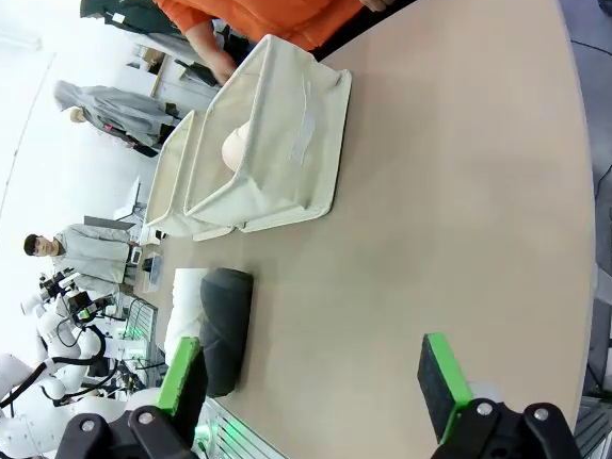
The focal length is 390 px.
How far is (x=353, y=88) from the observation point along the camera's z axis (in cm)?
50.6

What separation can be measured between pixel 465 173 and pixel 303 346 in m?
0.286

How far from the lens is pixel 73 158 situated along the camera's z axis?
476.8 cm

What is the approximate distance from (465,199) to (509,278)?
84mm

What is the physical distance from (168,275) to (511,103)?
1.051 meters

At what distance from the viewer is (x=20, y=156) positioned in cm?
434.0

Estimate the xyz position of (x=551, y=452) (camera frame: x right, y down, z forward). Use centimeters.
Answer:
(6.1, 5.5, 7.1)

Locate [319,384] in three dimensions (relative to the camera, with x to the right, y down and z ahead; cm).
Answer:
(1.5, 18.1, 42.6)

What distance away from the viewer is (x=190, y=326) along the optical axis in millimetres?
725

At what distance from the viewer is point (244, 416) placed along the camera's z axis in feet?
1.826

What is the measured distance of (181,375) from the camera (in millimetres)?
112

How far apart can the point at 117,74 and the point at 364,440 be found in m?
6.001

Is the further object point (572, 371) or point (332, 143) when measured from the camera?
point (332, 143)

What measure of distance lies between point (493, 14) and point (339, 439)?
18.97 inches

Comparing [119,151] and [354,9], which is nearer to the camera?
[354,9]

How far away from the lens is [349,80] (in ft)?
1.681

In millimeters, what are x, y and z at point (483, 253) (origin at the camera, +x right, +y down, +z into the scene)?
(144, 19, 292)

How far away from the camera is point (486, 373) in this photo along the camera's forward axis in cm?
26.2

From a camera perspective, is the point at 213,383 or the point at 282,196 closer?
the point at 282,196

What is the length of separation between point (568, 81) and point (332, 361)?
370 millimetres

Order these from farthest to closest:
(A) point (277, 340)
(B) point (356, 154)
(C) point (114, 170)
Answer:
(C) point (114, 170) → (A) point (277, 340) → (B) point (356, 154)

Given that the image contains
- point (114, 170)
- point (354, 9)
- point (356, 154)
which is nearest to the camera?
point (356, 154)

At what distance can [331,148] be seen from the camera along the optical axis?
49.3cm
